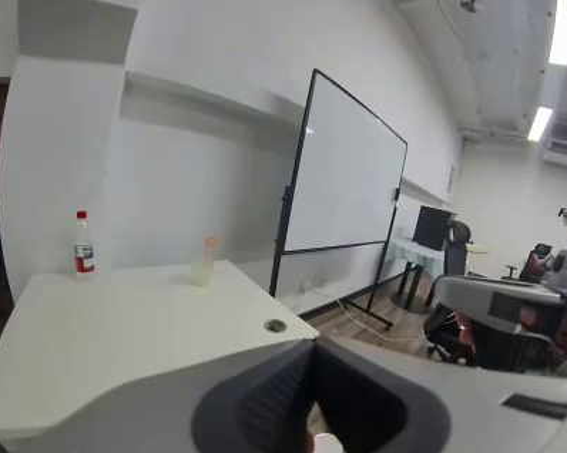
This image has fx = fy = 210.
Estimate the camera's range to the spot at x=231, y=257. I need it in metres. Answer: 1.175 metres
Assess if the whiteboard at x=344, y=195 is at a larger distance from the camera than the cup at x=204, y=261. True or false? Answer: true
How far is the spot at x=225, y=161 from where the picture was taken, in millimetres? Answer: 1048 millimetres
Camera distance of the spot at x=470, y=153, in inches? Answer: 139.8 inches
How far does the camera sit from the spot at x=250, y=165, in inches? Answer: 44.5 inches
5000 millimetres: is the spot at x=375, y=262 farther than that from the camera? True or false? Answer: false
